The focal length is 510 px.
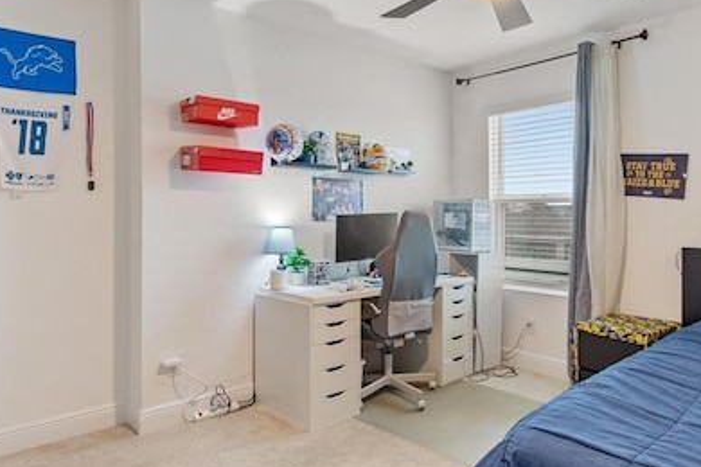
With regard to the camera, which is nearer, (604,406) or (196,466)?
(604,406)

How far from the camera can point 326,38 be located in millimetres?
3707

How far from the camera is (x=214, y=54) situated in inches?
127

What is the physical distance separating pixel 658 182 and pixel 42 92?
145 inches

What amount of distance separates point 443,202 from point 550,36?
5.01 ft

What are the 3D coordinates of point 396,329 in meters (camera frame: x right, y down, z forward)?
(0.29, 0.59, 3.19)

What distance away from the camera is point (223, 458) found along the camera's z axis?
2647 mm

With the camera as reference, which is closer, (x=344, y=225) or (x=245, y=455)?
(x=245, y=455)

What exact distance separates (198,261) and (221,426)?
3.15 feet

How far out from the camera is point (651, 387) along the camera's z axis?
1669mm

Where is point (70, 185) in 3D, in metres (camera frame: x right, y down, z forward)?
(-1.52, -0.27, 2.94)

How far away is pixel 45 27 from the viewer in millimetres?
2826

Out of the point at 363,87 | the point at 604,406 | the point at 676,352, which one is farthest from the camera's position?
the point at 363,87

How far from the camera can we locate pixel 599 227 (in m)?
3.33

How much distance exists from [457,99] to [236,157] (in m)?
2.32

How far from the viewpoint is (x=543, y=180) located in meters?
3.95

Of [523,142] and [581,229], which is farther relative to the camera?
[523,142]

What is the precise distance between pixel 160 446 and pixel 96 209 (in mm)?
1342

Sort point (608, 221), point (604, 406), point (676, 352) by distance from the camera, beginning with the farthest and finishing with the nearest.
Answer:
point (608, 221) → point (676, 352) → point (604, 406)

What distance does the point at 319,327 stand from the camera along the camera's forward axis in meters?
2.97

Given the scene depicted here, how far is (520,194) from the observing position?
4110 millimetres

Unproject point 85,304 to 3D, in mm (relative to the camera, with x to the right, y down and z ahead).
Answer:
(-1468, 390, 3019)

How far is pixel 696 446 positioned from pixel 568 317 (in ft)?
7.69
